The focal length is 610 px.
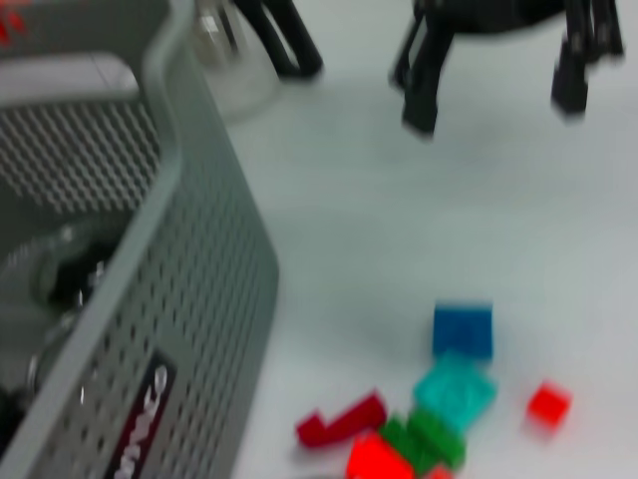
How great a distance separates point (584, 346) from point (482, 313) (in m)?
0.05

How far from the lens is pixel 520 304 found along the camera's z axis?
0.34m

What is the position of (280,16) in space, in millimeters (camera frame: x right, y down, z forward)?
(-24, -172, 463)

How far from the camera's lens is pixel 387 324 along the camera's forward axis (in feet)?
1.17

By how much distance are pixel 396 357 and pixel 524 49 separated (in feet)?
0.96

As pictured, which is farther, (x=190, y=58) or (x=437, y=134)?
(x=437, y=134)

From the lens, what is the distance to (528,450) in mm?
294

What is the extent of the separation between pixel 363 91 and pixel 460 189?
14.4cm

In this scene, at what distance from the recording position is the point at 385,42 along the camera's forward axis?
1.787 ft

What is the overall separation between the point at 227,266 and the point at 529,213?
0.20 m

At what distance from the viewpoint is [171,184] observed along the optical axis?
24.1cm

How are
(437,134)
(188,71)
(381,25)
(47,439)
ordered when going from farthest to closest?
(381,25)
(437,134)
(188,71)
(47,439)

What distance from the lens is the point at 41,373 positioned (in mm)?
344

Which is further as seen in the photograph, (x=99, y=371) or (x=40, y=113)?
(x=40, y=113)

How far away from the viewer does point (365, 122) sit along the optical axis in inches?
18.86

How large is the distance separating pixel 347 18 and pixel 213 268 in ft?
1.25

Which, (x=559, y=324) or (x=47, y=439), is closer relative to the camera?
(x=47, y=439)

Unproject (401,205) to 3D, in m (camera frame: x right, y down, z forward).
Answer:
(0.060, -0.026, 0.413)

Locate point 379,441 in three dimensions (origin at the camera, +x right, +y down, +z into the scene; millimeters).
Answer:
(33, 97, 301)

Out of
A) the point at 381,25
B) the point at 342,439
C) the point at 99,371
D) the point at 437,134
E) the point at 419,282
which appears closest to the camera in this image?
the point at 99,371

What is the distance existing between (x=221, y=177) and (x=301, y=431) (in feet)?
0.45

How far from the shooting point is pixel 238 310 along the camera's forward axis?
31.6 centimetres

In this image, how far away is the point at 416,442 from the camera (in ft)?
0.98
